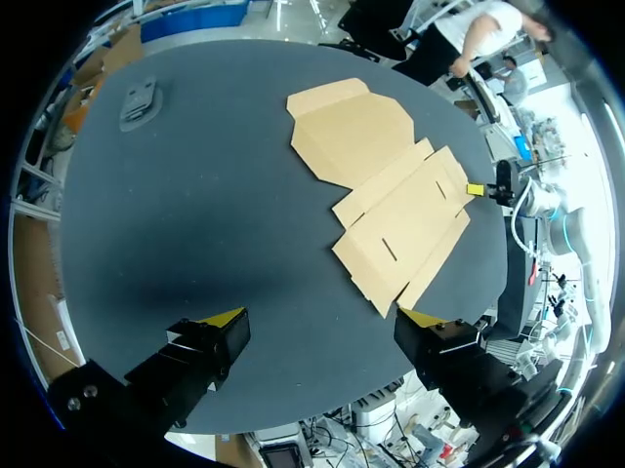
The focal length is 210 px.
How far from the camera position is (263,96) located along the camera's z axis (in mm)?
250

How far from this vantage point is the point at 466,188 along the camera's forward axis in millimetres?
405

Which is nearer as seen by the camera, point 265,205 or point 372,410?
point 265,205

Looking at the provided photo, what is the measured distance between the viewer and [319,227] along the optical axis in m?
0.27

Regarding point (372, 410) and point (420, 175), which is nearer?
point (420, 175)

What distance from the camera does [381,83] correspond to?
34.9 cm

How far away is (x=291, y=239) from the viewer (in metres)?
0.25

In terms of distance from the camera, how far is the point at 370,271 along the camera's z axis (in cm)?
29.3

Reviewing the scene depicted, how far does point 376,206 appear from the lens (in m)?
0.31

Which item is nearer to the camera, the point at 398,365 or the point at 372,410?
the point at 398,365

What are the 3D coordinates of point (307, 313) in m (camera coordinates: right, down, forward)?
(-0.019, 0.094, 0.254)

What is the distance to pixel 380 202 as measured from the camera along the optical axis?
1.014ft

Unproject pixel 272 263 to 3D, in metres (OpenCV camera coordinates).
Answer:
(-0.059, 0.028, 0.244)

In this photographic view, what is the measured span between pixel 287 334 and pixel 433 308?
0.925ft

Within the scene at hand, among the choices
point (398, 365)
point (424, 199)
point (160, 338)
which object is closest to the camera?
point (160, 338)

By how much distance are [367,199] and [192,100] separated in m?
0.32

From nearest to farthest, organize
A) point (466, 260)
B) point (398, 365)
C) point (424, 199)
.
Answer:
point (398, 365)
point (424, 199)
point (466, 260)

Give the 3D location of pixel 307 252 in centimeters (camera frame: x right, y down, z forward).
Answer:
(-1.8, 1.4, 26.1)

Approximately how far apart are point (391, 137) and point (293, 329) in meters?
0.36

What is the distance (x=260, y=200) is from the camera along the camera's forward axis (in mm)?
243

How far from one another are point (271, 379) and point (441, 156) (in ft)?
1.77

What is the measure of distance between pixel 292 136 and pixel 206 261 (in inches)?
7.96

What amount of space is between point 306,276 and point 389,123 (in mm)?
322
